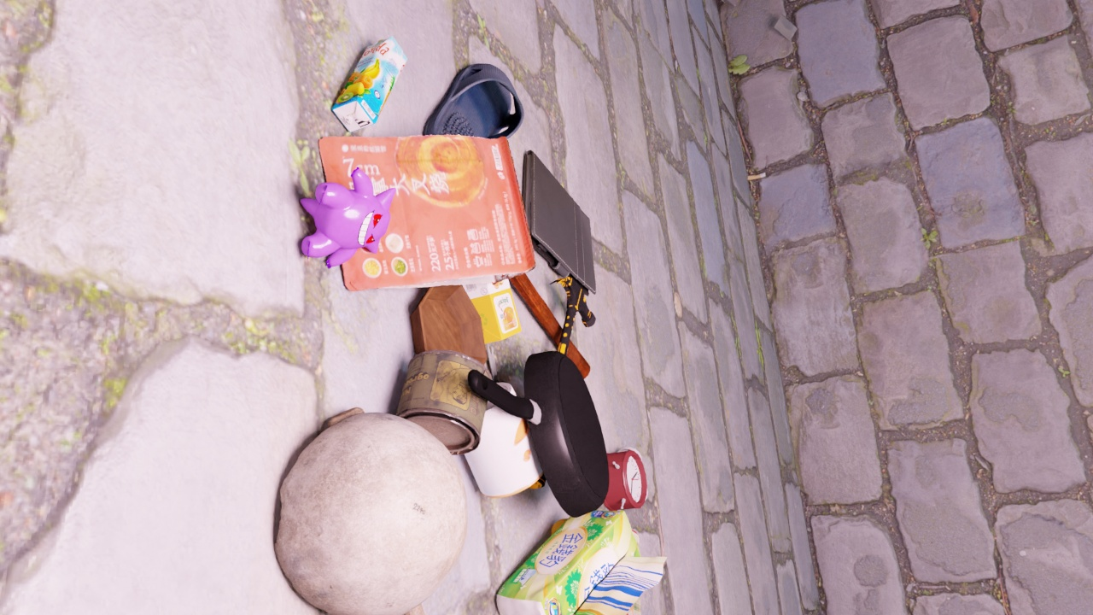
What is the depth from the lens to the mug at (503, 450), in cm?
89.2
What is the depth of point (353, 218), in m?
0.719
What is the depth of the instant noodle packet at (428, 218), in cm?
84.8
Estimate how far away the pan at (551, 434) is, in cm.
88.9
